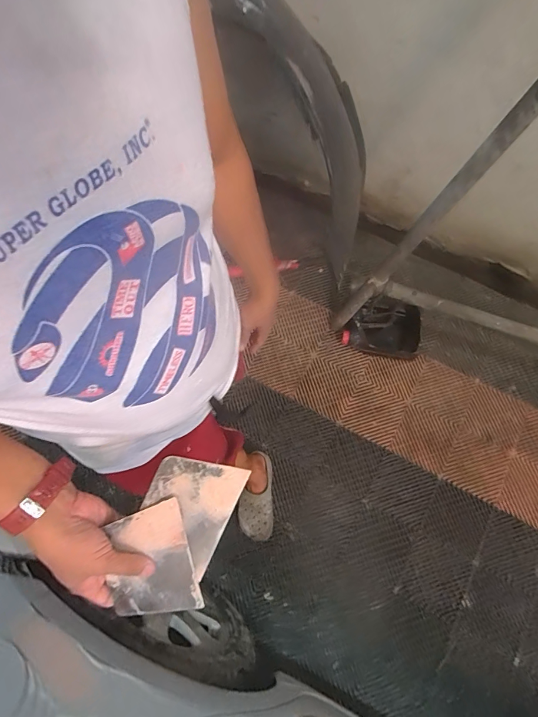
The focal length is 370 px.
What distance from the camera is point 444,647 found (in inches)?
46.20

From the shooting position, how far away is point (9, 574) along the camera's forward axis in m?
0.703

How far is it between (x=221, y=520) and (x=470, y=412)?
4.117 feet

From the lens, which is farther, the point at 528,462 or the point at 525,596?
the point at 528,462

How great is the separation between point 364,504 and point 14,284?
52.62 inches

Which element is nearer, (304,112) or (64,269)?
(64,269)

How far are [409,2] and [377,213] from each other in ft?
2.541

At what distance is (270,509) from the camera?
1.246 meters

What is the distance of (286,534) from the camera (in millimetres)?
1293

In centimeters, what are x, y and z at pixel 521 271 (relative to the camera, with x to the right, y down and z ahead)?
(106.5, -36.6, 158.3)

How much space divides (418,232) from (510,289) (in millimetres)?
921

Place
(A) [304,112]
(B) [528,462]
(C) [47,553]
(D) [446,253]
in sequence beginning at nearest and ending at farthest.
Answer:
(C) [47,553]
(A) [304,112]
(B) [528,462]
(D) [446,253]

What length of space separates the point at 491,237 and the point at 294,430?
3.660ft

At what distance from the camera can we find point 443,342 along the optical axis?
147.9 cm

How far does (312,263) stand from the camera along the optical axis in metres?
1.555

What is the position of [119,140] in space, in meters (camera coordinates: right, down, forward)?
(-0.083, -0.121, 0.207)

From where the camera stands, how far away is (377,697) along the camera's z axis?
3.707 feet

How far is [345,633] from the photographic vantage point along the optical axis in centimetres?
119.4

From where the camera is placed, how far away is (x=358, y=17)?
1049 millimetres

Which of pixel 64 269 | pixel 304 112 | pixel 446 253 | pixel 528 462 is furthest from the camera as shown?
pixel 446 253

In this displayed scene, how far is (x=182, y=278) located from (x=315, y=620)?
1.284m

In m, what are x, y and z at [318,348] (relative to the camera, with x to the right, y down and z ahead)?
(0.198, -0.041, 1.492)

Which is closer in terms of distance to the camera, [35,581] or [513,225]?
[35,581]
